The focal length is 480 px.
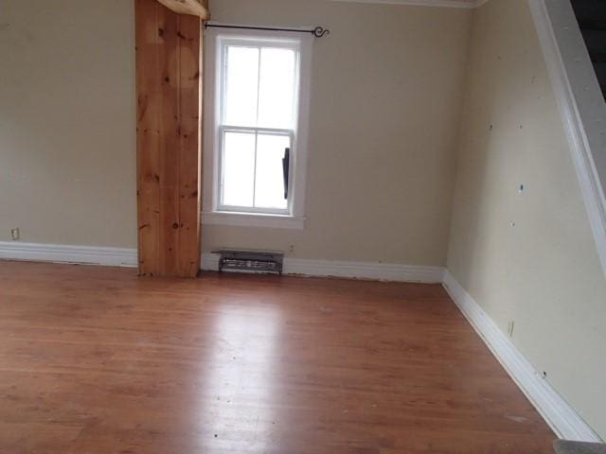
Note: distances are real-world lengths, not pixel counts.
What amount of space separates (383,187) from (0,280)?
3277mm

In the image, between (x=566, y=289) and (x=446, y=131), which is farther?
(x=446, y=131)

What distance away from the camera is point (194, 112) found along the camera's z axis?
4.00m

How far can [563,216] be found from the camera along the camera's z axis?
2289 millimetres

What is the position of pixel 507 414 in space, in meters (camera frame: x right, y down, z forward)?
(1.00, 0.92, 2.36)

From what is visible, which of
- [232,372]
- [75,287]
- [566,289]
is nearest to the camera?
[566,289]

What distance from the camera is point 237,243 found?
174 inches

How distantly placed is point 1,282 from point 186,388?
7.62ft

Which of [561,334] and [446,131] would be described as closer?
[561,334]

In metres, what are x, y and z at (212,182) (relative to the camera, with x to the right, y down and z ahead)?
(-0.81, -0.40, 4.30)

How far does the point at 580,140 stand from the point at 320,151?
2.39 m

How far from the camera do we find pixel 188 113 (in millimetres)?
4004

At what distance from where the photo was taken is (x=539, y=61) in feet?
8.55

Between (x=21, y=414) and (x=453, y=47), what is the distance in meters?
3.92

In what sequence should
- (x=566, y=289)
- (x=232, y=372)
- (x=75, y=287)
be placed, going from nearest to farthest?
(x=566, y=289) < (x=232, y=372) < (x=75, y=287)

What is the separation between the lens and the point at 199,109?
13.2 ft

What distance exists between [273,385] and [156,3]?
3.10 metres

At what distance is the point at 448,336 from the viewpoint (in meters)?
3.27

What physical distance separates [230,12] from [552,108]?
271 cm

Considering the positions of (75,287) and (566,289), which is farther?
(75,287)

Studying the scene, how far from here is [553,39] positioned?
2420 millimetres

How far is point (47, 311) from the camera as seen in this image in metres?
3.33

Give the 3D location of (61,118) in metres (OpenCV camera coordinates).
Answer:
(-2.11, -0.95, 4.20)
